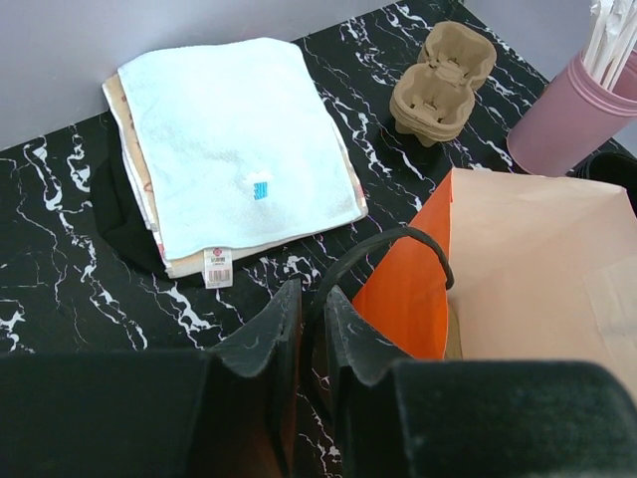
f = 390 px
4 inches wide hole, the pale towel located at (231, 119) pass or not no
How far from the camera would you say the bag located at (542, 248) is? In inches, please. A rough figure will do. about 11 inches
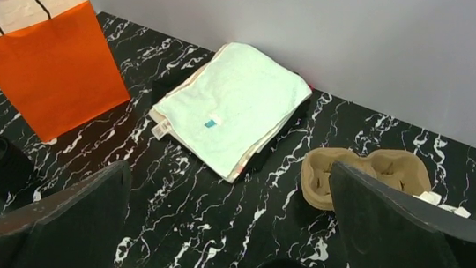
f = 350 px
15 inches wide hole, the white towel pass or not yes
How far from the camera would you say the white towel is? In inches, please. A rough figure will do. about 30 inches
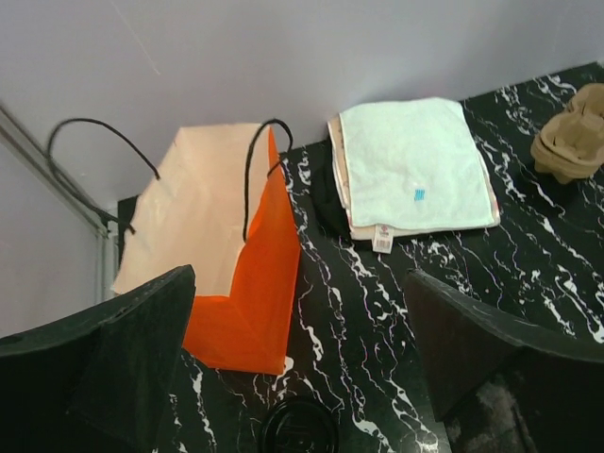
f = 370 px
How far from the camera would you say the white towel located at (416, 175) is? In inches, please. A rough figure will do. about 25 inches
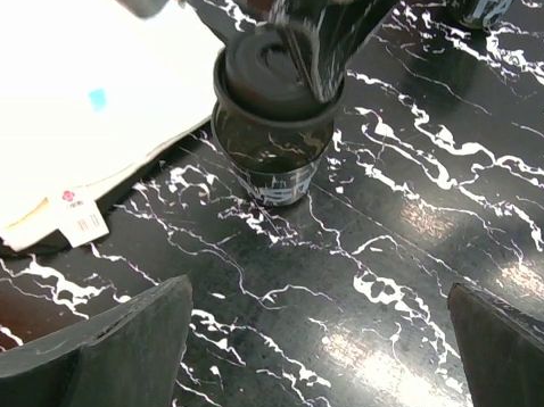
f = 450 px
How far from the camera would you say the barcode label located at (81, 221) is? In inches, please. A rough figure will do. about 14 inches
